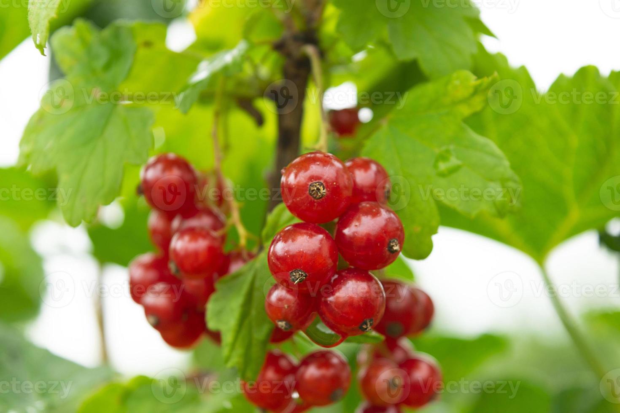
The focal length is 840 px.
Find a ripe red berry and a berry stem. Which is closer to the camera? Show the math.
Ripe red berry: at (316, 187), depth ≈ 11.3 cm
Berry stem: at (218, 166), depth ≈ 13.9 cm
Comparison: 11.3 < 13.9
Closer: ripe red berry
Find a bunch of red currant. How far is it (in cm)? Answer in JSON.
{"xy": [181, 250], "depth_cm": 12.9}
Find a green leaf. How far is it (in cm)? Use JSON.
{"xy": [88, 121], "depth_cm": 14.1}
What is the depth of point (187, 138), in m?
0.174
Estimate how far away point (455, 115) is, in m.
0.131
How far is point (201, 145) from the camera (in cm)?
17.5
